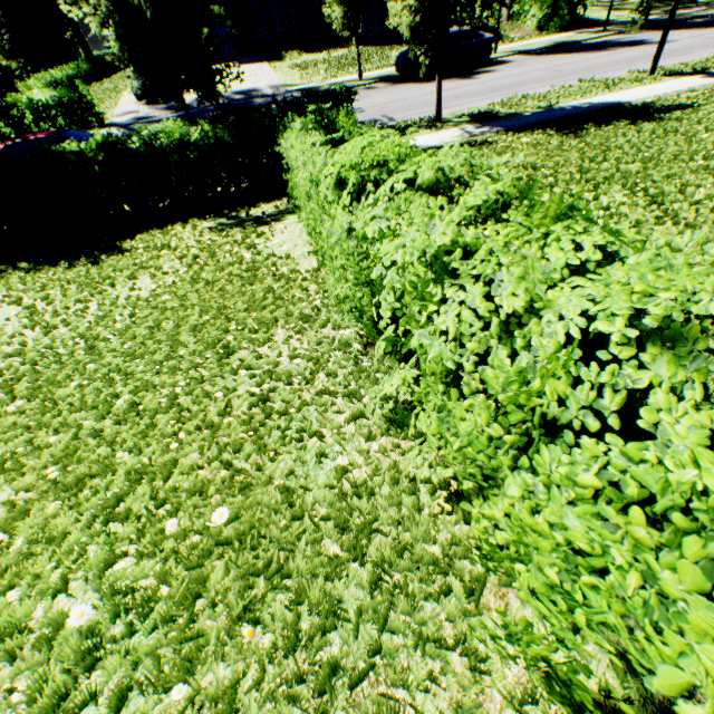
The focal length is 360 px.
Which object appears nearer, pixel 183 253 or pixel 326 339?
pixel 326 339

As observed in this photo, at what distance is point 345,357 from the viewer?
11.0 feet

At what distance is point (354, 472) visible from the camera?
7.88 feet

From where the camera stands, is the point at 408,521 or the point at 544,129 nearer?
the point at 408,521

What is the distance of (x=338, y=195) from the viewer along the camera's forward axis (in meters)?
3.22

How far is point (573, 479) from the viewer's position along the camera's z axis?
2.72ft

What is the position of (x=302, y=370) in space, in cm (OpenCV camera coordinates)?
(-49, 13, 324)

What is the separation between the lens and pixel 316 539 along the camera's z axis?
1.84 meters

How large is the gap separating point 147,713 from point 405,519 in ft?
4.13

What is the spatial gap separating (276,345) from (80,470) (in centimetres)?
183

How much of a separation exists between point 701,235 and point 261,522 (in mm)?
2396

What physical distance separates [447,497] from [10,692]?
84.0 inches

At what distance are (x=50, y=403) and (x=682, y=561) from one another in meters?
4.50

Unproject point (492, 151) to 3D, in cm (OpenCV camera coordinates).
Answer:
(338, -513, 889)

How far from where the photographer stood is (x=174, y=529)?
6.86ft

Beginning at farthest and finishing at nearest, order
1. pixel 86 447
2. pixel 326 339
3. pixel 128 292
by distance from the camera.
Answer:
1. pixel 128 292
2. pixel 326 339
3. pixel 86 447

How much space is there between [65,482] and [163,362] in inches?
56.7

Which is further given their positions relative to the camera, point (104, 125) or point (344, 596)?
point (104, 125)

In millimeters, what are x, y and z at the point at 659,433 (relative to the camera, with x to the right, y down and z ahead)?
(829, 209, 978)

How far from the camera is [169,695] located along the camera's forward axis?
1397 mm

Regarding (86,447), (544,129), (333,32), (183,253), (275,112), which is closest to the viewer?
(86,447)

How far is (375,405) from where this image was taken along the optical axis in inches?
112

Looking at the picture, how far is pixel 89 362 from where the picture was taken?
3.88 metres
